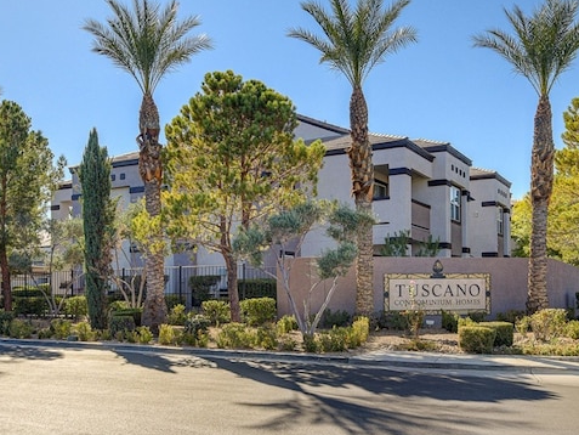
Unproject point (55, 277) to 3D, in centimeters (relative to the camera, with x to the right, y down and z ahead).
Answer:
(-1368, 351, 3425)

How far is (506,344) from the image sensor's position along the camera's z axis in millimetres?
15277

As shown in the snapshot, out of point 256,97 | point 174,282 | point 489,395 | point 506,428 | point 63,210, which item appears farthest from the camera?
point 63,210

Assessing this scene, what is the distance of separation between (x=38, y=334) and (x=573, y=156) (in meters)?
22.4

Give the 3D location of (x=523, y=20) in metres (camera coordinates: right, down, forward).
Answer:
(7.48, -6.29, 18.86)

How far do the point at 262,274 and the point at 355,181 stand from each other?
390 inches

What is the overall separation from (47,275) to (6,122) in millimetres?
11816

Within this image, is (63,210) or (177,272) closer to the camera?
(177,272)

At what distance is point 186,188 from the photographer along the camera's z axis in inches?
822

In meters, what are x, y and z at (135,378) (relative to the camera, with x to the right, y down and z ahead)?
(-3.07, 3.21, 11.65)

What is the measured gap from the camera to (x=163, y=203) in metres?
21.8

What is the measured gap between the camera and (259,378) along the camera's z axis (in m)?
11.6

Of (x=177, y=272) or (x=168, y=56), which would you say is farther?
(x=177, y=272)

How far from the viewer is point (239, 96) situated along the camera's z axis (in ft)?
61.4

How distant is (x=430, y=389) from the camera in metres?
10.4

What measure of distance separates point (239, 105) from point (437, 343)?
30.9 feet

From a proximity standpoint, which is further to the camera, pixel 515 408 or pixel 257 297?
pixel 257 297

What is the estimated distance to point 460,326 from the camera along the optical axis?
1541cm

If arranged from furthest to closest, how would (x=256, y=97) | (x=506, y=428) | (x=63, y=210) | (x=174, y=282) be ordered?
(x=63, y=210), (x=174, y=282), (x=256, y=97), (x=506, y=428)

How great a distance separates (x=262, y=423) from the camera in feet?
25.9

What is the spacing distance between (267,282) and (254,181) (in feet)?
18.9

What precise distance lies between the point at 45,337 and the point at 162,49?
10258 millimetres

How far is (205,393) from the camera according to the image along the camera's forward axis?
1009 centimetres
